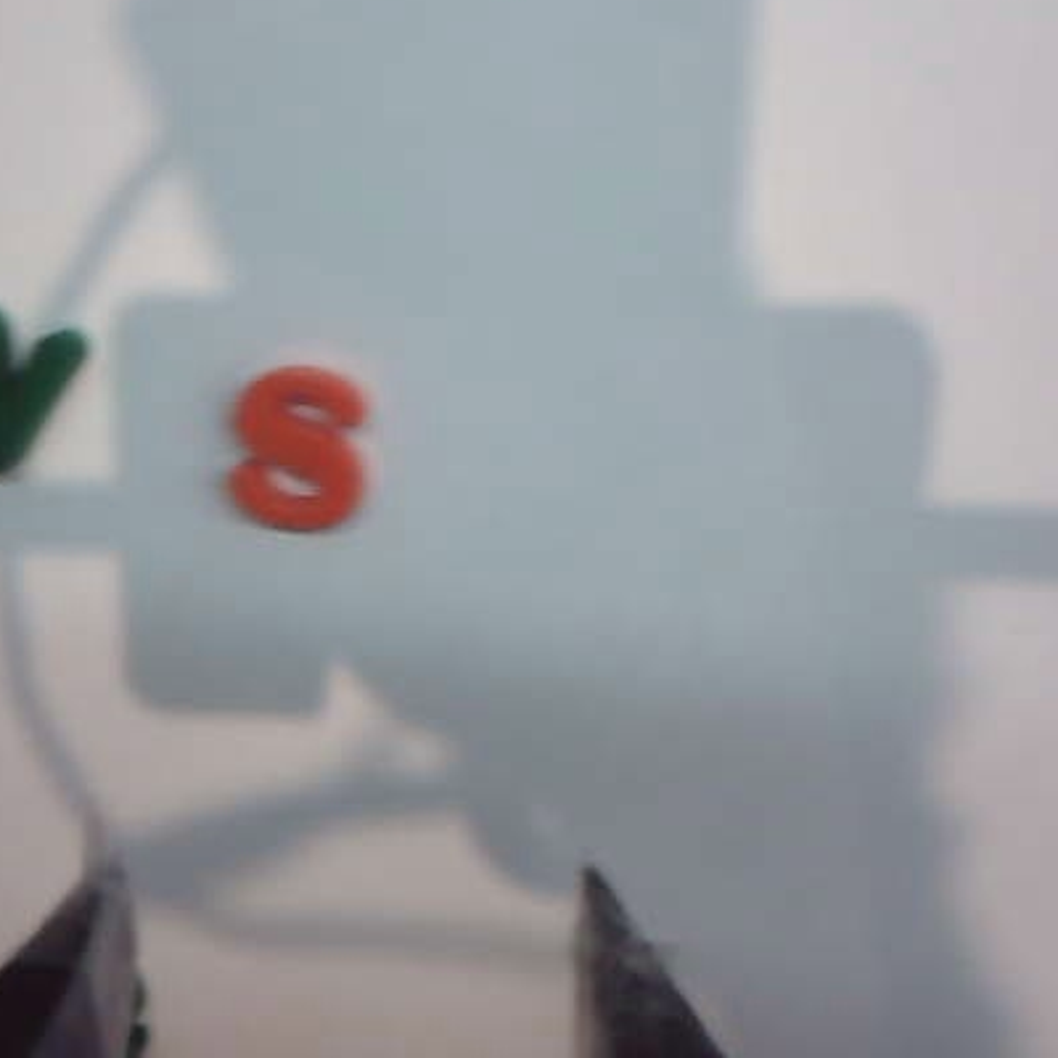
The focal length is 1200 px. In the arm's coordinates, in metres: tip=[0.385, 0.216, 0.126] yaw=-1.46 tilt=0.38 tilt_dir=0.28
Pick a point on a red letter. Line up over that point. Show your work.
Red letter: pixel (292, 443)
Where the gripper would land: (453, 566)
Error right in the picture ≈ -0.023 m
Error up in the picture ≈ 0.020 m
Picture right, in the arm's axes = (cos(yaw), sin(yaw)) = (cos(-1.46), sin(-1.46)) = (0.111, -0.994)
Picture up, in the arm's axes = (-sin(yaw), cos(yaw)) = (0.994, 0.111)
Move = error right × picture right + error up × picture up = -0.023 × (0.111, -0.994) + 0.020 × (0.994, 0.111) = (0.017, 0.025) m
New position = tip + move = (0.385, 0.216) + (0.017, 0.025) = (0.402, 0.241) m
Distance to move = √(0.017² + 0.025²) = 0.030 m
Lined up to begin with (within 0.02 m)? 0.030 ≥ 0.02, so no
